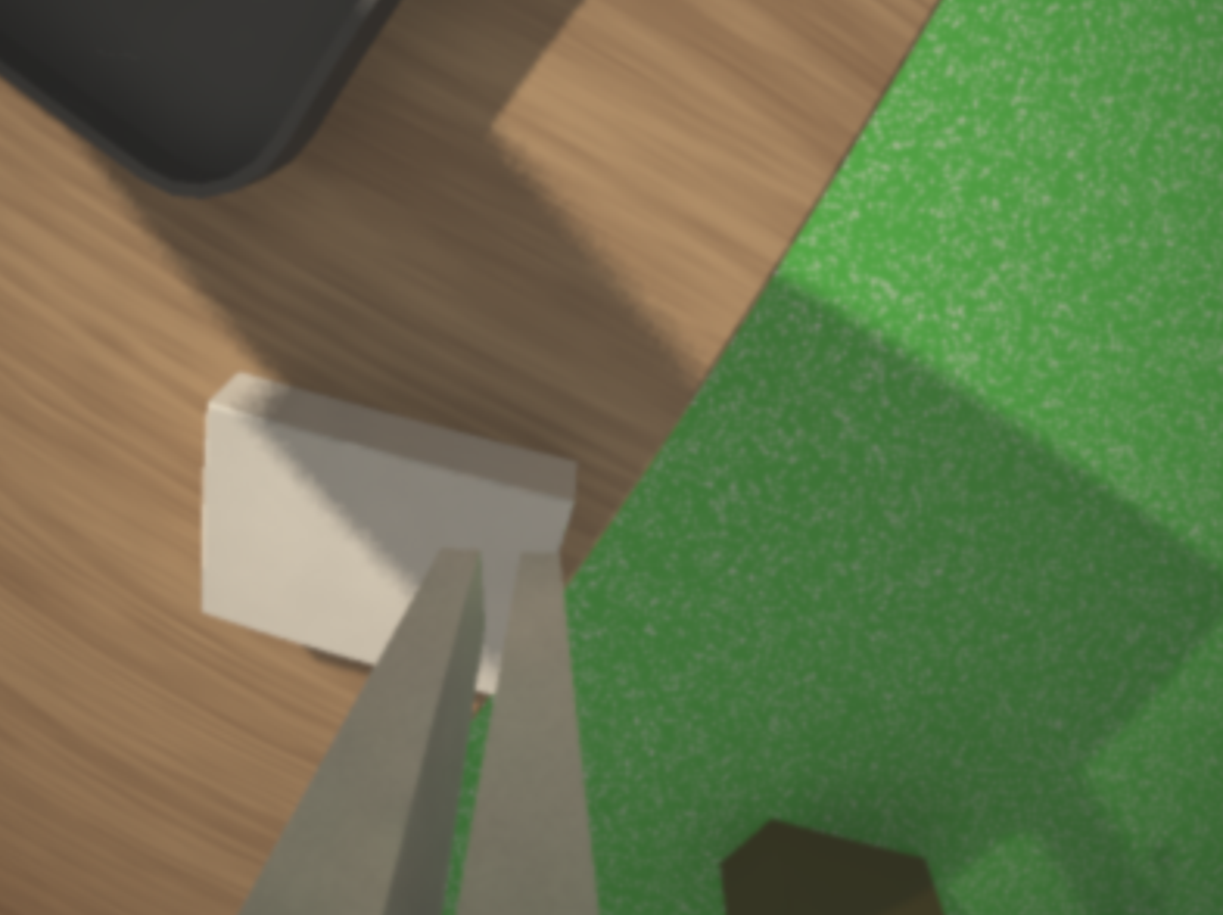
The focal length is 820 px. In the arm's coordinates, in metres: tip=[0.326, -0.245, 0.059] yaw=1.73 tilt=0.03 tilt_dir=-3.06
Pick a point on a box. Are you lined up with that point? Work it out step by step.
Box: at (362, 518)
Where the gripper would land: (543, 363)
Offset right in the picture ≈ -0.046 m
Offset up in the picture ≈ -0.036 m
Picture right, in the arm's axes = (cos(yaw), sin(yaw)) = (cos(1.73), sin(1.73)) = (-0.159, 0.987)
Picture up, in the arm's axes = (-sin(yaw), cos(yaw)) = (-0.987, -0.159)
Move = offset right × picture right + offset up × picture up = -0.046 × (-0.159, 0.987) + (-0.036) × (-0.987, -0.159) = (0.043, -0.040) m
Goal = tip + move = (0.326, -0.245) + (0.043, -0.040) = (0.369, -0.285) m
Distance to move = √(0.043² + (-0.040)²) = 0.059 m
Lined up (within 0.02 m)? 0.059 ≥ 0.02, so no
